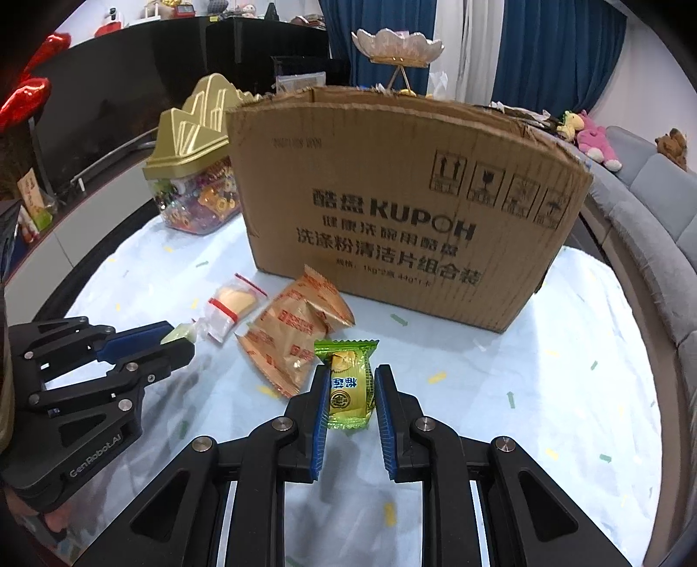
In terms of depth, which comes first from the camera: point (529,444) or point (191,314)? Point (529,444) sits closer.
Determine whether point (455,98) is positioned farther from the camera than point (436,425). yes
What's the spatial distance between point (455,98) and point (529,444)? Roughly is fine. Around 101 inches, point to point.
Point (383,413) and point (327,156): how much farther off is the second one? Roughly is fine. Point (327,156) sits 2 inches further back.
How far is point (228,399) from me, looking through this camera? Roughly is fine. Approximately 6 inches.
